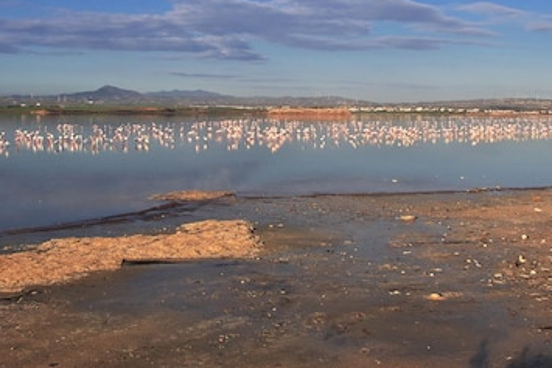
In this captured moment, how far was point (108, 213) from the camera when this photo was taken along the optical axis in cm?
1840

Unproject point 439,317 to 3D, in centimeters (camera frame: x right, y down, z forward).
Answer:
(198, 162, 871)

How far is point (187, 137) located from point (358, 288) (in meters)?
43.3

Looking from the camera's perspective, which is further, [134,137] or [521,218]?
[134,137]

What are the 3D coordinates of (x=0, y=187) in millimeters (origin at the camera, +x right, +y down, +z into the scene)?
(-8814, 73, 23934)

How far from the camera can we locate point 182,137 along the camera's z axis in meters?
52.6

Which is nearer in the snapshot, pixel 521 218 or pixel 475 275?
pixel 475 275

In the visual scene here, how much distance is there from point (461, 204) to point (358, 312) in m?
10.8

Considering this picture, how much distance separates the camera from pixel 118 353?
7.69 meters

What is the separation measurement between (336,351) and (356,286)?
283 centimetres

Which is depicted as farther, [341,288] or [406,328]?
[341,288]

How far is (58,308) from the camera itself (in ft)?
31.0

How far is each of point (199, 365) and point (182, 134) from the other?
166ft

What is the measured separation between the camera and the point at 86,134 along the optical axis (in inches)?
2194

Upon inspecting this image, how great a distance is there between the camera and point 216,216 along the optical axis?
694 inches

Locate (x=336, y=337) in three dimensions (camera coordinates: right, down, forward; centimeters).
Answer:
(68, 169, 804)

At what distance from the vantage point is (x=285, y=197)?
2098 cm

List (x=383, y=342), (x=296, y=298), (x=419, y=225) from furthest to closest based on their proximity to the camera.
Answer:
(x=419, y=225) → (x=296, y=298) → (x=383, y=342)

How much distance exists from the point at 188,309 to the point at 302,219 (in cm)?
773

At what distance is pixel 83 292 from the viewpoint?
33.5 ft

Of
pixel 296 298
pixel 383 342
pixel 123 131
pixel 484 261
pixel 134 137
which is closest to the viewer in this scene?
pixel 383 342

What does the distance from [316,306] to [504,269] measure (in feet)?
11.6

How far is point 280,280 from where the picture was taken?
10.8 m
